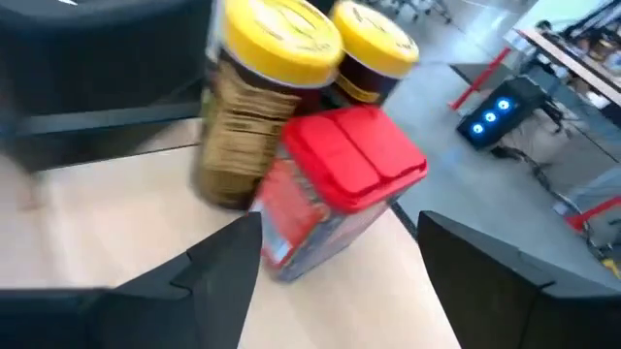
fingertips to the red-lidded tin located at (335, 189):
0.015 meters
